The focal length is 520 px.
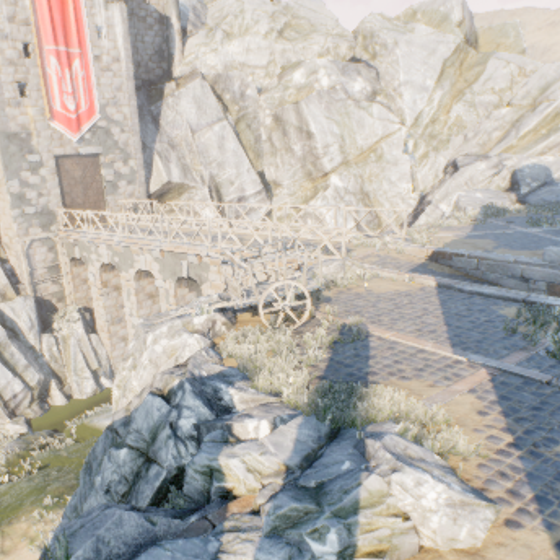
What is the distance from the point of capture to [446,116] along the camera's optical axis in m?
37.0

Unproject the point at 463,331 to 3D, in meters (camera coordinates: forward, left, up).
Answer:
(11.68, -3.80, -1.18)

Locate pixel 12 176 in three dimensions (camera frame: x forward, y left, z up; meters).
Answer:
(26.15, 13.99, 5.29)

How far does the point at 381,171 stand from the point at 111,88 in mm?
17629

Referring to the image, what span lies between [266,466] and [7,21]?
27470mm

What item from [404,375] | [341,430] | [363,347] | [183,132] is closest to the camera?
[341,430]

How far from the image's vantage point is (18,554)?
46.4 ft

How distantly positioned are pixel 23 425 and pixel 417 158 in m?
28.5

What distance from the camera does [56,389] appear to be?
84.5 ft

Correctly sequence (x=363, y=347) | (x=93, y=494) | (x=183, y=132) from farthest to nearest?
(x=183, y=132), (x=363, y=347), (x=93, y=494)

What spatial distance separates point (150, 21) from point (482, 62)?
22.1 meters

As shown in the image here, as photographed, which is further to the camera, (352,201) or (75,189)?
(352,201)

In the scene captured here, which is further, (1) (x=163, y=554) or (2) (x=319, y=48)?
(2) (x=319, y=48)

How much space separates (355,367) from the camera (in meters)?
9.95

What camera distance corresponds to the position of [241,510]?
5.92 meters

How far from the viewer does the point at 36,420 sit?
2415cm

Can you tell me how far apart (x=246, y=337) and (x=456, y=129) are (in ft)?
97.4

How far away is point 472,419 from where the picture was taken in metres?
8.05

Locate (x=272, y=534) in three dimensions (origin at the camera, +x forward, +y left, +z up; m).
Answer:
(5.11, 0.09, -2.63)

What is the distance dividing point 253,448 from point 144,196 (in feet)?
94.1

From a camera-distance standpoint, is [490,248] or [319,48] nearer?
[490,248]

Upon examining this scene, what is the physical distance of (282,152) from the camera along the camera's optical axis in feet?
124

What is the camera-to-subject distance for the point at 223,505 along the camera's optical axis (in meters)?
6.00
